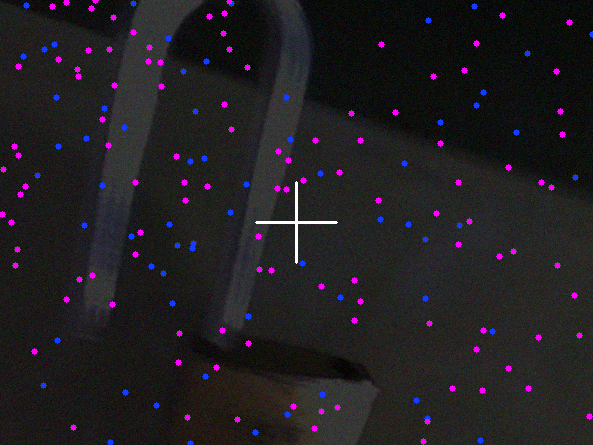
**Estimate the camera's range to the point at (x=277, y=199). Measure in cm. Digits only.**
16.3

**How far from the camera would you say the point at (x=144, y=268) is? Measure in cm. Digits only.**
16.2

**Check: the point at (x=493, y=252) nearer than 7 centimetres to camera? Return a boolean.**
false

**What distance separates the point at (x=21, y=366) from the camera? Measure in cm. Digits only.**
15.9

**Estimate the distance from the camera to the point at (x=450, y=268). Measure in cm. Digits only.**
16.0

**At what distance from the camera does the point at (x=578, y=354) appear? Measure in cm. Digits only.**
15.6

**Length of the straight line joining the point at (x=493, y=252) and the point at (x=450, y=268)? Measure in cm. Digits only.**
0.8

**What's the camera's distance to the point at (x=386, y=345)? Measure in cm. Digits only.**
15.7

